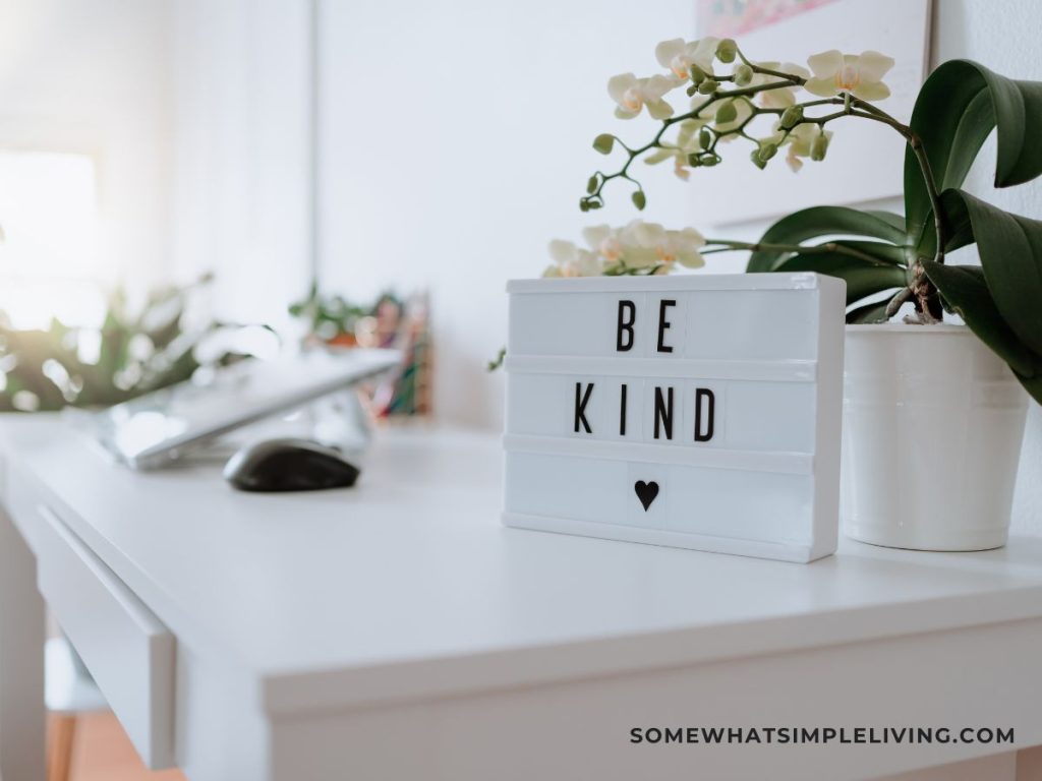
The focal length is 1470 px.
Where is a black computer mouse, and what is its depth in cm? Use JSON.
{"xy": [289, 467], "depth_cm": 104.4}
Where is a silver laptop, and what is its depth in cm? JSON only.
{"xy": [227, 402], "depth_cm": 127.0}
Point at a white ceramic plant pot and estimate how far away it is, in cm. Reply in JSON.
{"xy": [927, 438], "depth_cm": 83.2}
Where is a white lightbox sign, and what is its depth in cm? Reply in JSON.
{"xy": [679, 411], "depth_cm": 84.6}
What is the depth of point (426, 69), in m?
1.807
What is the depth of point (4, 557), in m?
1.389
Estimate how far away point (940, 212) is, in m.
0.840
